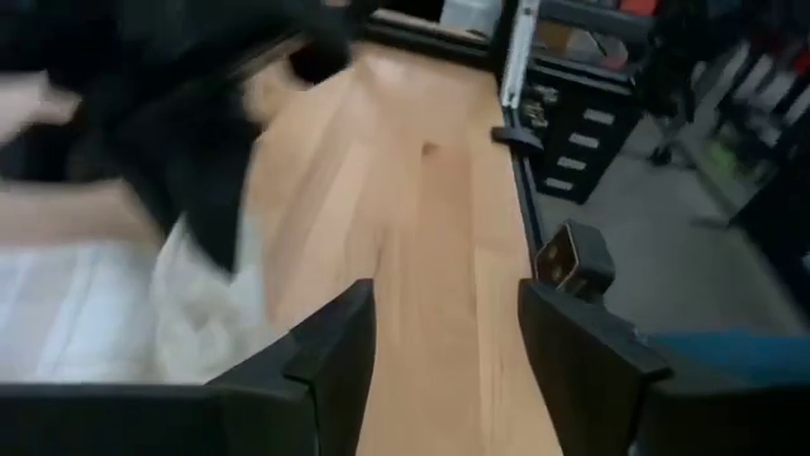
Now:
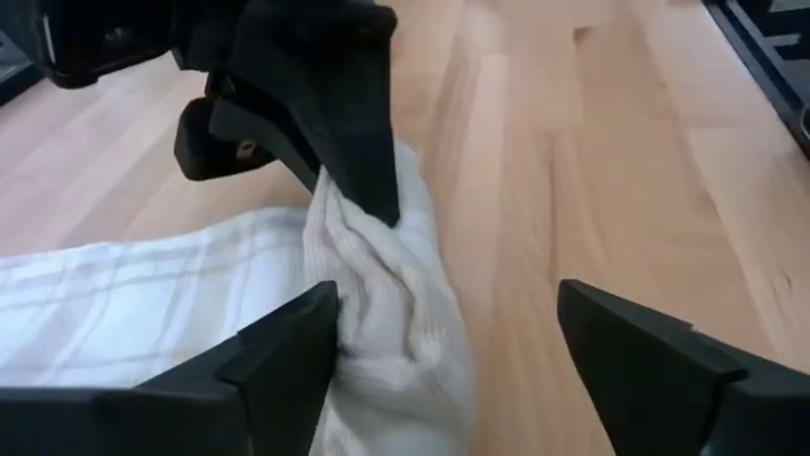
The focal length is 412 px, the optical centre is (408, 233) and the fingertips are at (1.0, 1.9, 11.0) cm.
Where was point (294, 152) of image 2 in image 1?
[158, 202]
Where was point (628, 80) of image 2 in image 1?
[450, 198]
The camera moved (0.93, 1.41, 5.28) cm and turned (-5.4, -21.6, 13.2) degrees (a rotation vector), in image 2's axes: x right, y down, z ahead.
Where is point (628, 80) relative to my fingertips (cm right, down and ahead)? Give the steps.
Match in image 1: (450, 198)
Lens distortion: small
Without the rotation = (450, 198) rotated by (5.4, 21.6, -13.2) degrees = (606, 122)
Shift in y = 122 - 80 = 42 px
Pixels from centre = 122 - 233 = -111 px
Depth = (focal length · move down - pixels from centre · move ahead) / shift = (412 · 1.41 - (-111) · 5.28) / 42 = (580.92 - (-586.08)) / 42 = 1167 / 42 = 27.8 cm
Right of the camera ≈ 15.0 cm
Down from the camera ≈ -10.5 cm
Offset = (right, down, depth) - fingertips = (15.0, -10.5, 27.8) - (1.0, 1.9, 11.0) = (14.0, -12.4, 16.8) cm
Is that point where the fingertips would close? no
